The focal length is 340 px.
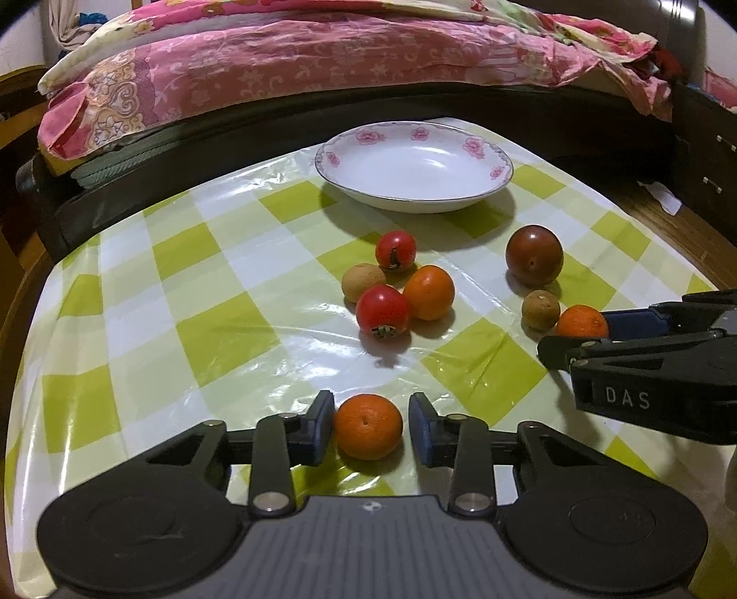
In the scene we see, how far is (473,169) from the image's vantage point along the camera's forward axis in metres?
0.312

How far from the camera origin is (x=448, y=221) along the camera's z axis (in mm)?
273

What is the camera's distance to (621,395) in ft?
0.279

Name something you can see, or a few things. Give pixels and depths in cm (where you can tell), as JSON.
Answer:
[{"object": "small tangerine", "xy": [367, 426], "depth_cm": 13.9}, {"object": "white plate", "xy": [461, 198]}, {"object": "pink floral quilt", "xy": [300, 65], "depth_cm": 30.0}, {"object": "green-and-white checked tablecloth", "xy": [207, 286], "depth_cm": 22.7}]

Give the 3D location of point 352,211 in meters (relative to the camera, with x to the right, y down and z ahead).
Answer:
(-0.015, -0.093, 0.286)

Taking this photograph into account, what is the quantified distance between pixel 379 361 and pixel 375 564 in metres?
0.143

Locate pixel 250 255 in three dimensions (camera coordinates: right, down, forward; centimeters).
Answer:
(-9.2, -4.9, 24.9)

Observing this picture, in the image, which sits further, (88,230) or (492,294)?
(88,230)

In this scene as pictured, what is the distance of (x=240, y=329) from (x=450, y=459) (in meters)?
0.151

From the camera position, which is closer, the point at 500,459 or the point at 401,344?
the point at 500,459

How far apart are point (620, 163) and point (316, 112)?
1188 millimetres

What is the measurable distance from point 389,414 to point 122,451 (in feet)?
0.485

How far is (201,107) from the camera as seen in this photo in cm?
28.1

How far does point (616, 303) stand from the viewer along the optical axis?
20.8cm

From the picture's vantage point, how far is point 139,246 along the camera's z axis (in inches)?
10.24

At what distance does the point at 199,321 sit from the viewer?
205 millimetres

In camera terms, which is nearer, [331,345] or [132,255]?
[331,345]

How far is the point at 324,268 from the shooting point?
23.7cm
